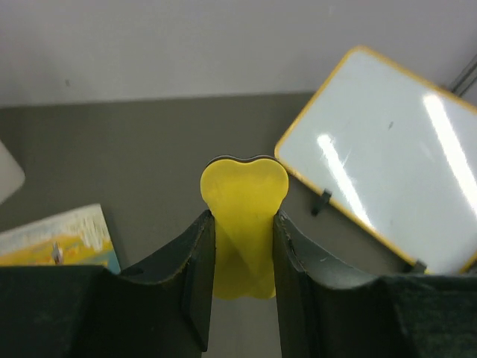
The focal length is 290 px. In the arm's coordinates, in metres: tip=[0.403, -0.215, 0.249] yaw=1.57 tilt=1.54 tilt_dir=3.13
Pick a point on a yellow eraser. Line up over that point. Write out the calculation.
Yellow eraser: at (244, 190)
Where the gripper would land: (244, 216)
Offset right in the image ≈ -0.004 m
Offset up in the image ≈ 0.000 m
Image right, in the arm's axes = (cos(yaw), sin(yaw)) = (cos(1.57), sin(1.57)) = (0.001, 1.000)
Image up, in the arm's axes = (-sin(yaw), cos(yaw)) = (-1.000, 0.001)
Move = offset right · image right + offset up · image up = -0.004 · (0.001, 1.000) + 0.000 · (-1.000, 0.001) = (0.000, -0.004) m
New position = tip + move = (0.403, -0.215) + (0.000, -0.004) = (0.403, -0.219) m
Distance to move = √(0.000² + (-0.004)²) = 0.004 m
Lined up before the move (within 0.02 m)? 0.004 < 0.02, so yes
